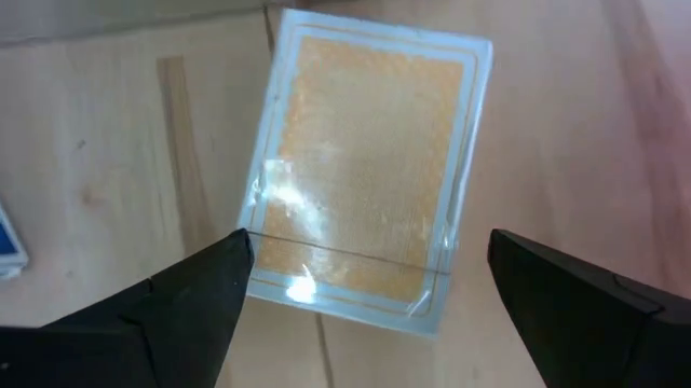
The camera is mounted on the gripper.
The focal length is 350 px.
the surface at x=370, y=65 depth estimate (cm):
11
the surface at x=68, y=63 distance from the pale orange card at x=362, y=167 (cm):
11
sensor-to-surface at x=111, y=219 distance (cm):
12
range to the surface at x=68, y=63 (cm):
12
depth reading for the pale orange card at x=362, y=167 (cm):
11
the surface at x=50, y=125 to the surface at x=297, y=253 dist (cm):
10
